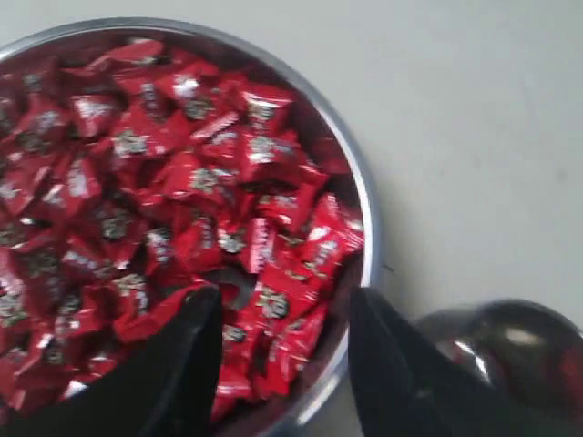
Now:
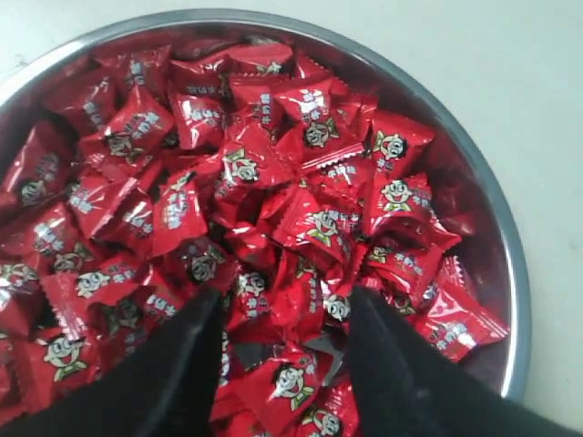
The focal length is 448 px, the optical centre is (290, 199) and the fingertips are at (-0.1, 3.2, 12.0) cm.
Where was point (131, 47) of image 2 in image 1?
[22, 63]
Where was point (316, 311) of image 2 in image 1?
[211, 249]
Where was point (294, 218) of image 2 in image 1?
[179, 177]
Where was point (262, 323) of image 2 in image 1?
[173, 265]
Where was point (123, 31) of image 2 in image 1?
[11, 52]
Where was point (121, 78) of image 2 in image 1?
[20, 88]
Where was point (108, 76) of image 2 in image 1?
[8, 89]
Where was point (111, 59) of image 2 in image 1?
[7, 75]
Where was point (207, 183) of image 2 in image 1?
[102, 160]
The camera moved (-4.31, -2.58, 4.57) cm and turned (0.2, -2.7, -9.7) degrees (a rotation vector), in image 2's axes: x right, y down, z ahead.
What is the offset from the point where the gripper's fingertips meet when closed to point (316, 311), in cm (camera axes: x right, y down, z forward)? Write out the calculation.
In image 1: (211, 249)
Lens distortion: small
Corrected for the turn = (211, 249) rotated by (-0.2, 2.7, 9.7) degrees = (225, 238)
Shift in x = 225 - 316 = -91 px
Pixels from centre = 225 - 290 = -65 px
Depth = (focal length × move right - pixels from centre × move ahead) / shift = (448 × (-4.31) - (-65) × 4.57) / (-91) = (-1930.88 - (-297.05)) / (-91) = -1633.83 / (-91) = 18.0 cm
Right of the camera = (x - centre x) × depth / focal length = (316 - 290) × 18.0 / 448 = 1.0 cm
Down from the camera = (y - centre y) × depth / focal length = (311 - 199) × 18.0 / 448 = 4.5 cm
From the fingertips = (right, down, depth) - fingertips = (1.0, 4.5, 18.0) - (-0.1, 3.2, 12.0) = (1.1, 1.3, 6.0) cm
Would the fingertips close on that exact spot? no
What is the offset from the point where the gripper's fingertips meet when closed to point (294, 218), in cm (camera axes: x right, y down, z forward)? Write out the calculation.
In image 1: (179, 177)
Lens distortion: small
Corrected for the turn = (179, 177) rotated by (-0.2, 2.7, 9.7) degrees = (206, 162)
Shift in x = 206 - 294 = -88 px
Pixels from centre = 206 - 290 = -84 px
Depth = (focal length × move right - pixels from centre × move ahead) / shift = (448 × (-4.31) - (-84) × 4.57) / (-88) = (-1930.88 - (-383.88)) / (-88) = -1547 / (-88) = 17.6 cm
Right of the camera = (x - centre x) × depth / focal length = (294 - 290) × 17.6 / 448 = 0.2 cm
Down from the camera = (y - centre y) × depth / focal length = (218 - 199) × 17.6 / 448 = 0.7 cm
From the fingertips = (right, down, depth) - fingertips = (0.2, 0.7, 17.6) - (-0.1, 3.2, 12.0) = (0.3, -2.5, 5.6) cm
Would the fingertips close on that exact spot? no
